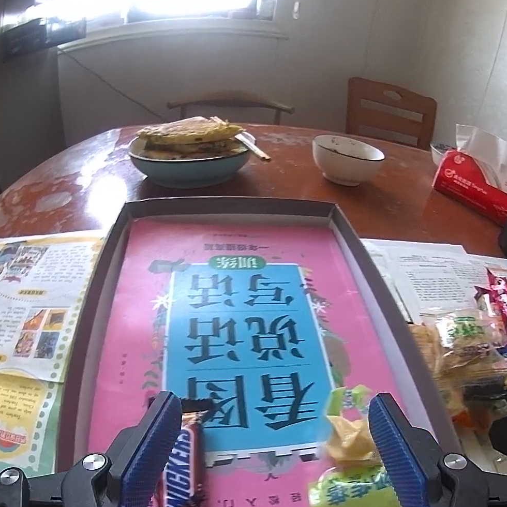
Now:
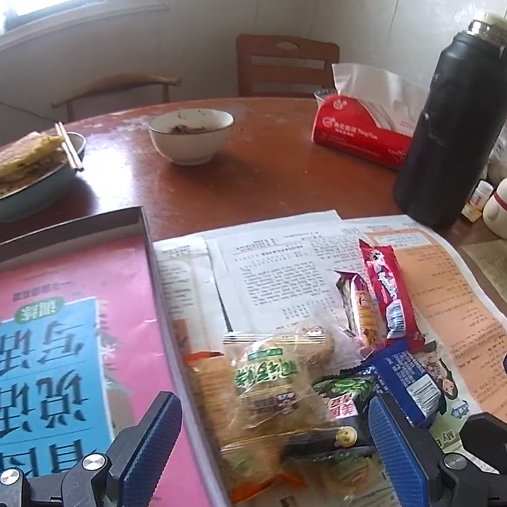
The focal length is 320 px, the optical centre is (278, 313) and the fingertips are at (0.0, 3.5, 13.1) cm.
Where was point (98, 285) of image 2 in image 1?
[297, 255]
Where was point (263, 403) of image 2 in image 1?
[468, 349]
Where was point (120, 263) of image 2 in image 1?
[316, 243]
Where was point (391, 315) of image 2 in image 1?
out of view
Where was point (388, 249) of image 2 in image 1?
[504, 280]
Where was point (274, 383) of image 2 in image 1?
[473, 337]
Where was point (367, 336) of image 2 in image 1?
[501, 333]
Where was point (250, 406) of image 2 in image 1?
[459, 351]
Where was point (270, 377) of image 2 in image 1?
[471, 333]
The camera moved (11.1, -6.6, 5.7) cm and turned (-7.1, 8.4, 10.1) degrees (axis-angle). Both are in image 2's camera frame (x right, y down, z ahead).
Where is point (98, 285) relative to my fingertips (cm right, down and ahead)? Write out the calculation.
In image 1: (297, 255)
Lens distortion: too large to triangulate
Estimated depth: about 23.4 cm
Right of the camera: about -14.9 cm
Down from the camera: about -2.3 cm
Offset = (right, down, depth) - fingertips = (-14.9, -2.3, 23.4) - (0.0, 3.5, 13.1) = (-14.9, -5.8, 10.3) cm
Between the fingers? no
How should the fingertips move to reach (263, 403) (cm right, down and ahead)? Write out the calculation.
In image 1: (468, 349)
Lens distortion: too large to triangulate
Estimated depth: about 15.7 cm
Right of the camera = (x - centre x) * depth / focal length = (263 - 278) * 15.7 / 320 = -0.7 cm
Down from the camera = (y - centre y) * depth / focal length = (403 - 313) * 15.7 / 320 = 4.4 cm
Offset = (right, down, depth) - fingertips = (-0.7, 4.4, 15.7) - (0.0, 3.5, 13.1) = (-0.7, 0.9, 2.6) cm
Between the fingers? no
